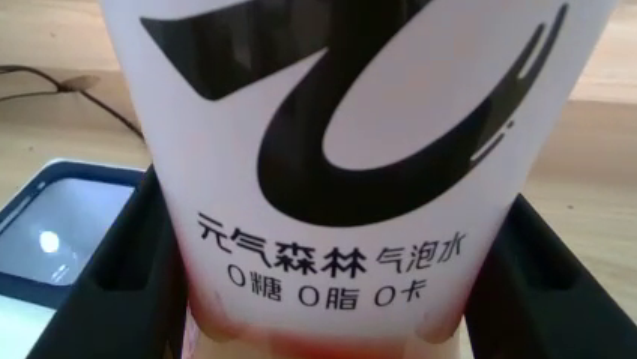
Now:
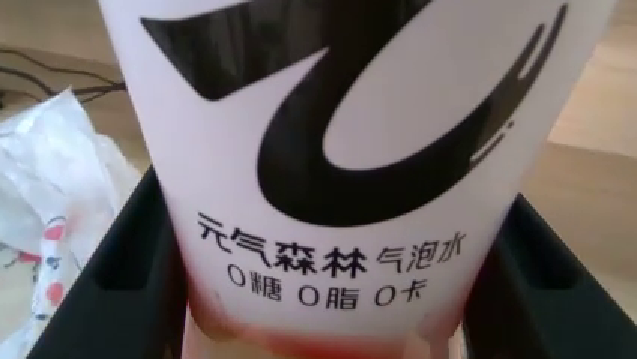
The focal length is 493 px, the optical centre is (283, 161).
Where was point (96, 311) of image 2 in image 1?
on the gripper
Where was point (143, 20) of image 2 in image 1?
on the gripper
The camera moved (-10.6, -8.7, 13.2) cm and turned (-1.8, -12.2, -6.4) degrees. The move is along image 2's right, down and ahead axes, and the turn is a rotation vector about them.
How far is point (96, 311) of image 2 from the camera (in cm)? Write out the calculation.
Same point in image 1: it moves with the camera, so can't triangulate
Depth: about 7.5 cm
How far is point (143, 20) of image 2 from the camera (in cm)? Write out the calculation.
Same point in image 1: it moves with the camera, so can't triangulate
Depth: about 5.6 cm
